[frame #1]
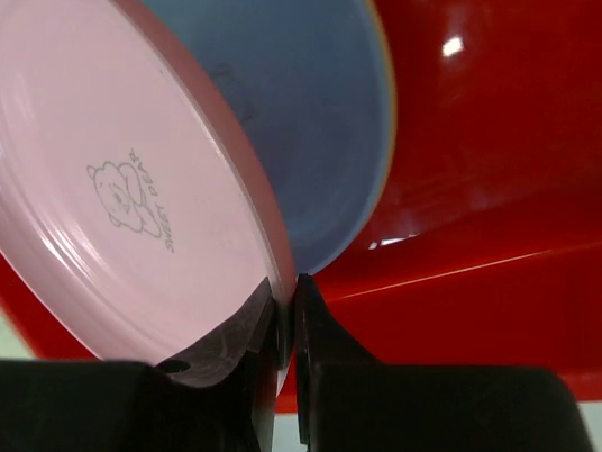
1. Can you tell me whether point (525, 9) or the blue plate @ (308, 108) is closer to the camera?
Depth-wise, of point (525, 9) and the blue plate @ (308, 108), the nearer is point (525, 9).
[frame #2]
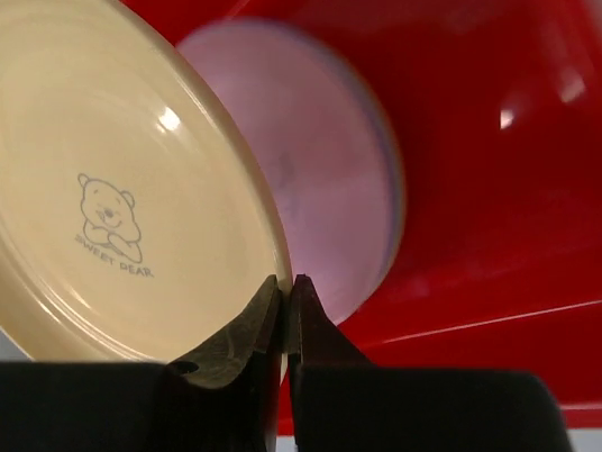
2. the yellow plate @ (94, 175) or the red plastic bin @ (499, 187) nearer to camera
Between the yellow plate @ (94, 175) and the red plastic bin @ (499, 187), the lens is nearest to the yellow plate.
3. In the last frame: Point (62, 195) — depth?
The scene depth at point (62, 195) is 188 millimeters.
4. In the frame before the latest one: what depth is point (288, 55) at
Seen from the camera, point (288, 55) lies at a depth of 197 millimeters.
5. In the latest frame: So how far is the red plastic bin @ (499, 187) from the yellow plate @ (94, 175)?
The distance separating the red plastic bin @ (499, 187) and the yellow plate @ (94, 175) is roughly 197 millimeters.
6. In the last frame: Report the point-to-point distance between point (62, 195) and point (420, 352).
A straight line from point (62, 195) to point (420, 352) would be 223 millimeters long.
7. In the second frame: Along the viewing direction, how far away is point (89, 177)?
The distance from the camera to point (89, 177) comes out to 175 millimeters.
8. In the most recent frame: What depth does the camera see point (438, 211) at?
Measured from the camera, point (438, 211) is 259 millimeters away.
